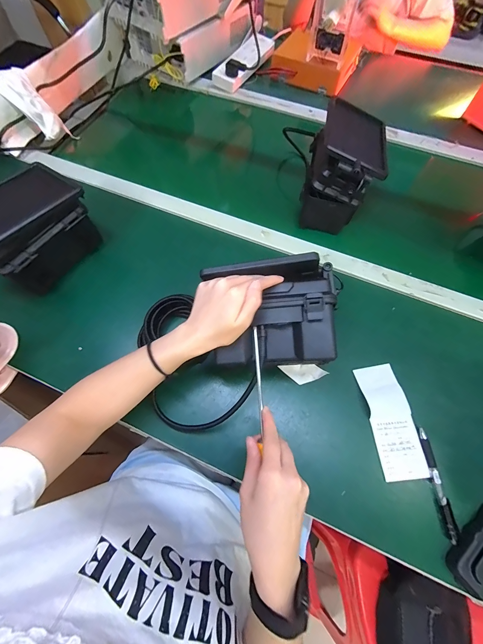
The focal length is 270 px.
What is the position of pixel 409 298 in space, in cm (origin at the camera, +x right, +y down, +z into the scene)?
(30.7, -4.4, 50.0)

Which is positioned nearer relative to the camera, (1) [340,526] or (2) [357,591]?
(1) [340,526]

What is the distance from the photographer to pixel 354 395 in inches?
17.05

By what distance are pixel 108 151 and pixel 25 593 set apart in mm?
996

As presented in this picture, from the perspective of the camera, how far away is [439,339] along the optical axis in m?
0.469

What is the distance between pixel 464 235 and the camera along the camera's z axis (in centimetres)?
62.5

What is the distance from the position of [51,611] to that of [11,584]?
3.9cm

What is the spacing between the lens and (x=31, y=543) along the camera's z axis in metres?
0.239

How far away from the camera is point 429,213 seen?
66.0 cm

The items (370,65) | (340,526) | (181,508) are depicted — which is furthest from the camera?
(370,65)

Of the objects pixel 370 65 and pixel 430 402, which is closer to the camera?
pixel 430 402

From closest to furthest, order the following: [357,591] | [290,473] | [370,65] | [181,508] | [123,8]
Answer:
[290,473], [181,508], [357,591], [123,8], [370,65]

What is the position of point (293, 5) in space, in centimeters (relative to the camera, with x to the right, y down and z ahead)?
(16.6, -101.8, 88.1)

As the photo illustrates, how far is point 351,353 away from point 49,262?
1.805 ft

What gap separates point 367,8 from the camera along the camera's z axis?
81.9cm

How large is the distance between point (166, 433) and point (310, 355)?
0.247 m

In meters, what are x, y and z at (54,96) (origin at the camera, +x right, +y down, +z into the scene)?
(-0.455, -0.549, 0.667)

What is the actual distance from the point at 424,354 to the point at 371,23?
104.7 cm

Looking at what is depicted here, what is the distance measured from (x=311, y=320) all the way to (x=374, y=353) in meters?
0.179

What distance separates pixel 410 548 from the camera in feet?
1.194

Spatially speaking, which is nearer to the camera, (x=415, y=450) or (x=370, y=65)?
(x=415, y=450)

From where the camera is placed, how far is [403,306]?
496mm

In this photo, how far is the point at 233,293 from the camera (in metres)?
0.328
